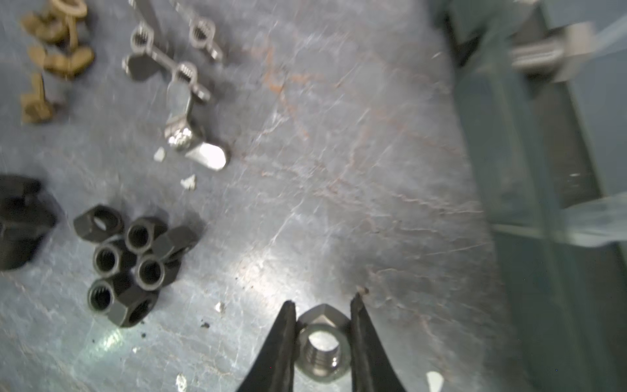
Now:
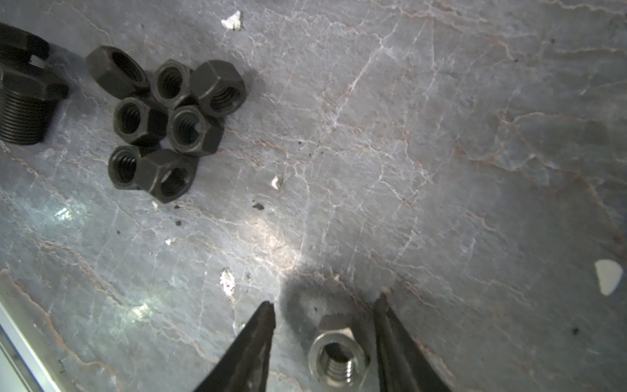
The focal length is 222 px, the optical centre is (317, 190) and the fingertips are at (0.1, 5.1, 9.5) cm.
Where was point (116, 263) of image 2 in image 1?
[90, 367]
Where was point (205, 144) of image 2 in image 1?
[164, 282]
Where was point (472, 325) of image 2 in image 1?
out of view
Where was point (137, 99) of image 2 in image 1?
[112, 246]
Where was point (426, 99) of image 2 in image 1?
[322, 253]
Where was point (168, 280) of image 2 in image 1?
[133, 382]
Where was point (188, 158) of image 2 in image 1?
[151, 293]
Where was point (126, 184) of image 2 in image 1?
[102, 310]
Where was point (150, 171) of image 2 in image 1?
[120, 311]
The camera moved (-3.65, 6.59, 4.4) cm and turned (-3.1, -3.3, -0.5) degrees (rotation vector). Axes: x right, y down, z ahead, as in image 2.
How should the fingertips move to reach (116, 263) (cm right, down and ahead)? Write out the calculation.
Same point in image 1: (90, 367)
Lens distortion: small, but non-square pixels can throw off triangulation
Depth by eye ≈ 12.4 cm
Right of the camera ≈ -11.4 cm
Down from the camera ≈ 3.8 cm
From the fingertips = (right, down, depth) - fingertips = (-11.4, 3.8, 12.4) - (0.1, 5.1, 9.5) = (-11.5, -1.3, 2.9) cm
Between the fingers? no
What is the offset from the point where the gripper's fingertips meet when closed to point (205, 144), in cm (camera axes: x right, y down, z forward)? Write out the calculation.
Same point in image 1: (164, 282)
Lens distortion: small, but non-square pixels can throw off triangulation
Depth by eye ≈ 10.4 cm
Right of the camera ≈ -5.3 cm
Down from the camera ≈ -2.0 cm
From the fingertips = (right, down, depth) - fingertips = (-5.3, -2.0, 10.4) - (0.1, 5.1, 9.5) = (-5.4, -7.1, 0.9) cm
Between the fingers? no
